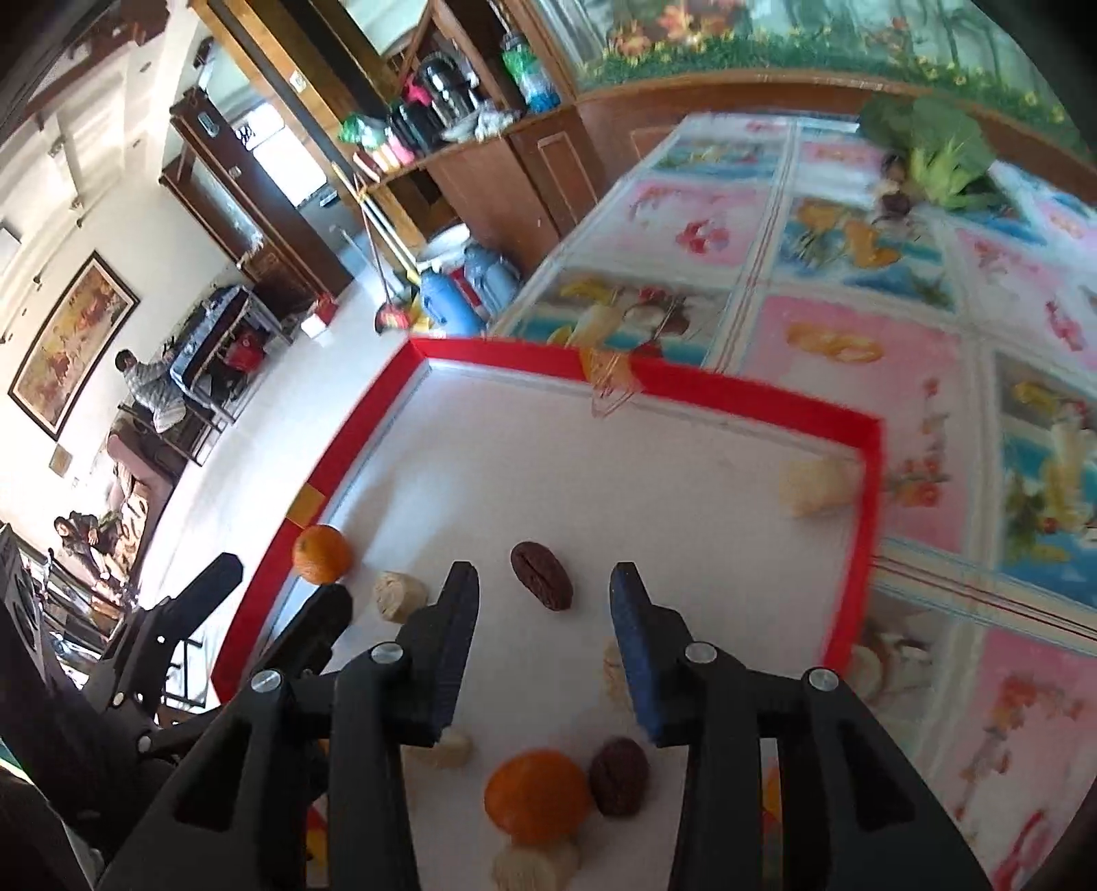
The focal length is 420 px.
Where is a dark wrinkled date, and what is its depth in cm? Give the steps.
Pixel: (535, 564)
Endpoints: (517, 544), (568, 607)
Size in the image = sqrt((568 - 517)^2 + (607 - 544)^2) = 81 px
True size ≈ 3.2 cm
Depth = focal length * true size / size in the image = 420 * 3.2 / 81 = 16.6 cm
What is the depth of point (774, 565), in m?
0.135
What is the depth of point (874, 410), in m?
0.148
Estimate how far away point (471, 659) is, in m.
0.158
